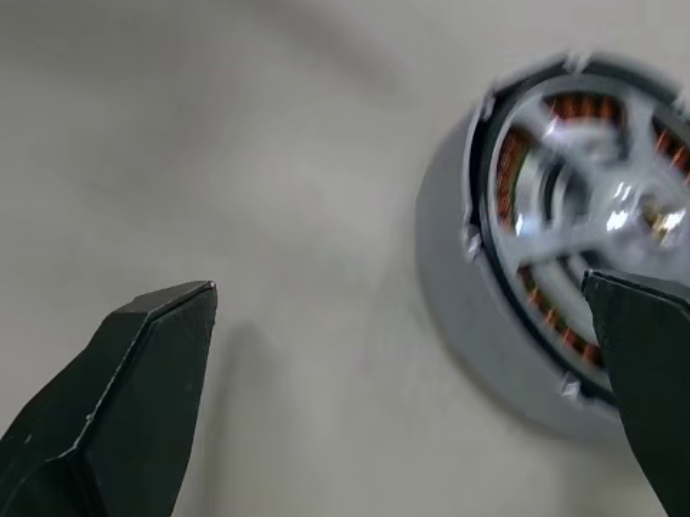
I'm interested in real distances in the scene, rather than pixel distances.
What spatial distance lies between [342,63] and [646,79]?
84 mm

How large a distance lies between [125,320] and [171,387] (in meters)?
0.011

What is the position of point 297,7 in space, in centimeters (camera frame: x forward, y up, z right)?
(16.0, 7.3, -1.4)

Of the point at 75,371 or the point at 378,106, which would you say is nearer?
the point at 75,371

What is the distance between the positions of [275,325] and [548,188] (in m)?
0.072

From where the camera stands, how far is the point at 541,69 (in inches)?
5.62

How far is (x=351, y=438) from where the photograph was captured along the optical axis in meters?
0.123

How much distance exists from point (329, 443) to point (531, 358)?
47mm

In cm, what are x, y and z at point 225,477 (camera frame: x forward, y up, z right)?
(11.1, -4.3, -2.3)

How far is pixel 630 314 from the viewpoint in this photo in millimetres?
89

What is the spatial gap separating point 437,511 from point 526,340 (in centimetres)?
4.2

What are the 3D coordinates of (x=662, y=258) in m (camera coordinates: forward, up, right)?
(0.133, 0.000, 0.075)

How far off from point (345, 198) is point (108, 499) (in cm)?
9.7

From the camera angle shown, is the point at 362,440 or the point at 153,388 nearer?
the point at 153,388

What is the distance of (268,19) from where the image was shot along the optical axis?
6.09 inches

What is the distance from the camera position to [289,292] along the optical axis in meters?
0.130

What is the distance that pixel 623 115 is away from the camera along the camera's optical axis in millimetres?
148

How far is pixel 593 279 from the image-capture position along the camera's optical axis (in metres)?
0.101

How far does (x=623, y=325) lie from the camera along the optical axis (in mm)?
91

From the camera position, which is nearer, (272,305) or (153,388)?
(153,388)

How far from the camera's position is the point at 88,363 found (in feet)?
0.224
